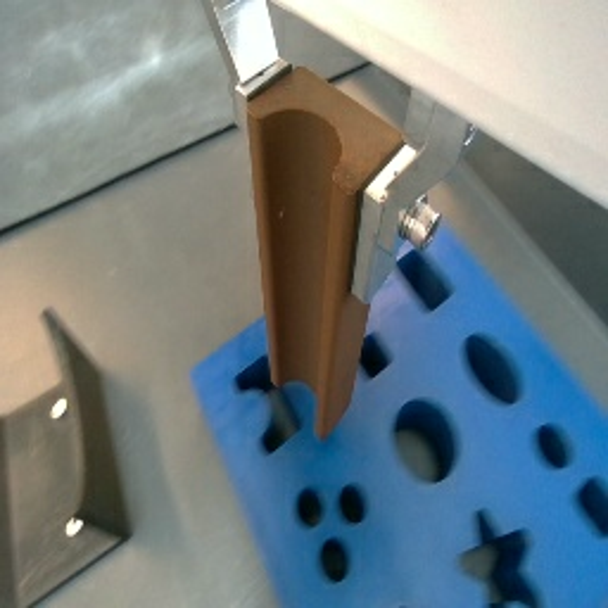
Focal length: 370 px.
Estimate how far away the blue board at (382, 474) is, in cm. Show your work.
True span ~ 23.8 cm
Edge pixels: (252, 527), (584, 392)
Apparent span = sqrt((584 - 252)**2 + (527 - 392)**2) = 358 px
Distance = focal length * true span / apparent span = 370 * 23.8 / 358 = 24.6 cm
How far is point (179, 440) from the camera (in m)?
0.303
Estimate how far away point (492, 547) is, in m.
0.257
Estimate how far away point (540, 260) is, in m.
0.365
